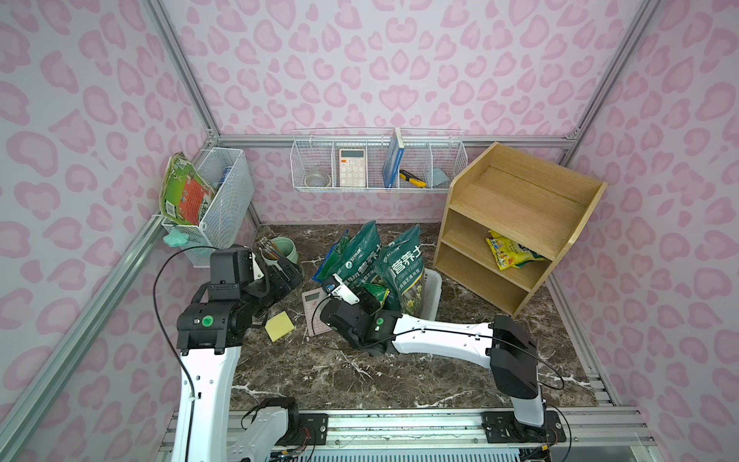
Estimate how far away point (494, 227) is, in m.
0.773
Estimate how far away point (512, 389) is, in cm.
48.0
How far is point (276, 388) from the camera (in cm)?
81.9
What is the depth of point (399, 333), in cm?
54.5
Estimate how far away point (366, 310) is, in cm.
68.3
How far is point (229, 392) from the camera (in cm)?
41.4
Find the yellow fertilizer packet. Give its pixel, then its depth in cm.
(508, 253), 86.4 cm
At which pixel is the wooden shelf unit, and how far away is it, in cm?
(510, 217), 79.5 cm
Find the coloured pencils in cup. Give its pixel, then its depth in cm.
(271, 250), 93.3 cm
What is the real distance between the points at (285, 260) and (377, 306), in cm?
25.7
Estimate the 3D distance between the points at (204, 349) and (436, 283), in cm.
68.3
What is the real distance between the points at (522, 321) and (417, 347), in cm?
57.1
